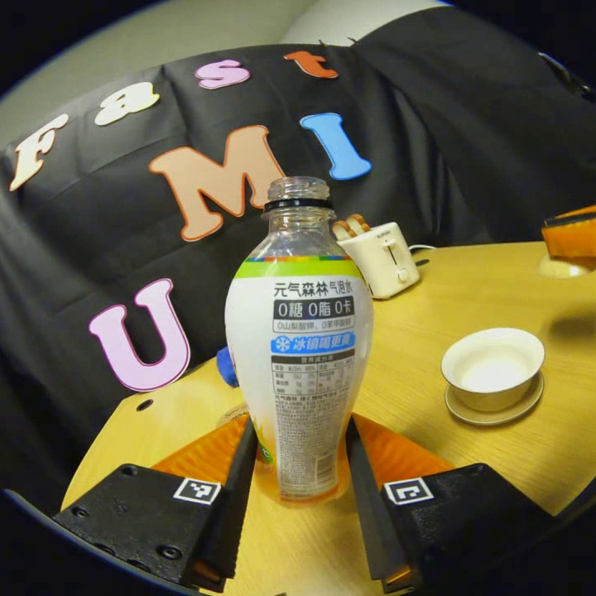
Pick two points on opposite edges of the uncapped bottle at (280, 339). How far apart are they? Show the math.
Actual size ≈ 5.1 cm
Opposite edges: (226, 339), (371, 339)
Apparent size = 371 - 226 = 145 px
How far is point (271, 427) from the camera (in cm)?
9.3
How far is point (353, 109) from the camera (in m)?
0.756
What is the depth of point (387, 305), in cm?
53.6
